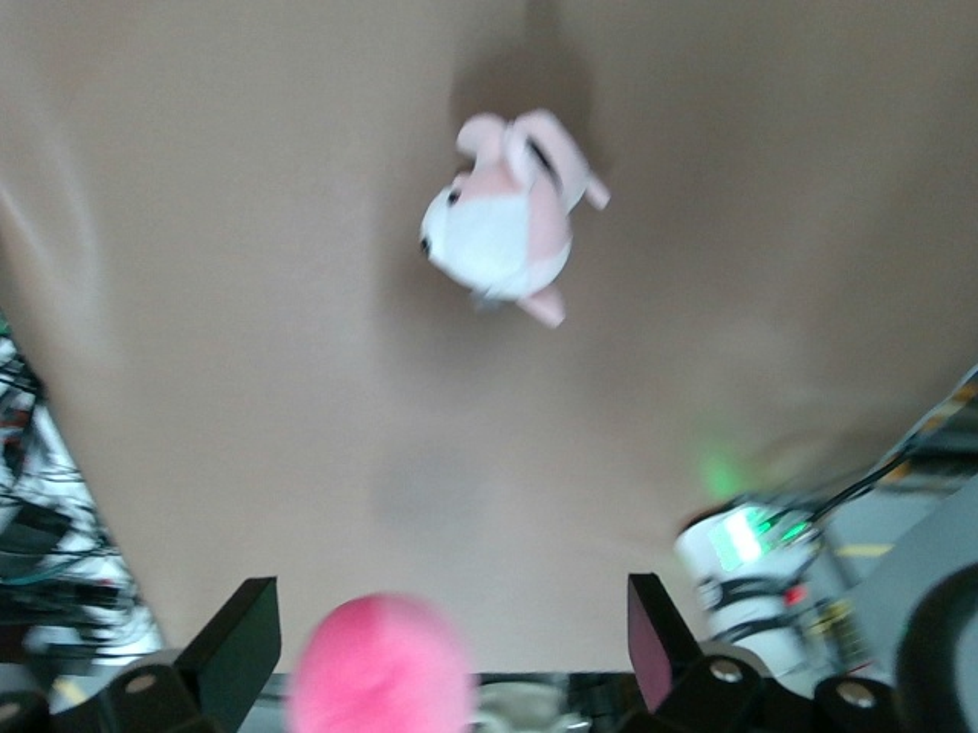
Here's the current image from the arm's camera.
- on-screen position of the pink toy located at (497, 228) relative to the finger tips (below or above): Above
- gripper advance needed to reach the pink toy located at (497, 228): 28.4 cm
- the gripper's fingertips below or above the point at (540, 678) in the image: Above
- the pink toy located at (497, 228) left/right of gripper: Right
